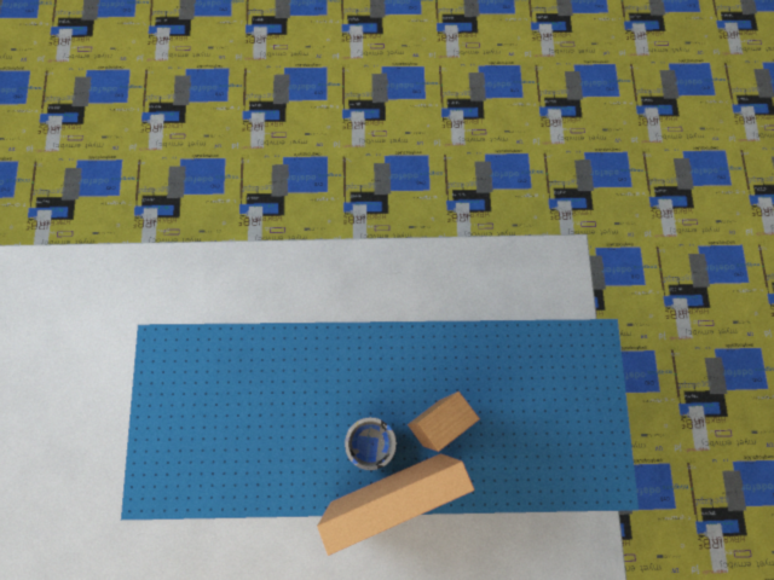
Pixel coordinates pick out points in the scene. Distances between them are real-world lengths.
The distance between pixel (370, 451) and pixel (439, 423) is 196 millimeters.
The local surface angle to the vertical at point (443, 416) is 90°.
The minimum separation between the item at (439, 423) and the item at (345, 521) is 17 millimeters.
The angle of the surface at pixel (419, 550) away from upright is 90°.
